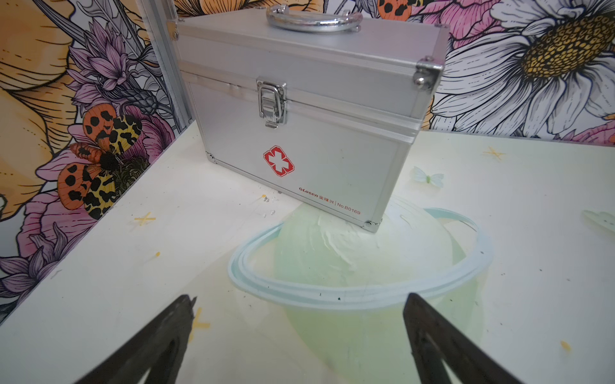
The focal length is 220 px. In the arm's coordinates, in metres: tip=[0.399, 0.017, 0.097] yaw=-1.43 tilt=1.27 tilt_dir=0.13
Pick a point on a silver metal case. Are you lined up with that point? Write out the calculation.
Silver metal case: at (310, 106)
Spot straight below the gripper: (299, 355)
Offset right in the picture ≈ 0.009 m
Offset up in the picture ≈ 0.141 m
Picture right, in the arm's axes = (cos(yaw), sin(yaw)) = (cos(-1.43), sin(-1.43)) = (0.140, -0.990)
Picture up, in the arm's axes = (-sin(yaw), cos(yaw)) = (0.990, 0.140)
Move = offset right · picture right + offset up · picture up = 0.009 · (0.140, -0.990) + 0.141 · (0.990, 0.140) = (0.141, 0.011) m
Goal = tip + move = (0.399, 0.017) + (0.141, 0.011) = (0.540, 0.028) m
Distance to move = √(0.141² + 0.011²) = 0.141 m
Lined up (within 0.02 m)? 0.141 ≥ 0.02, so no
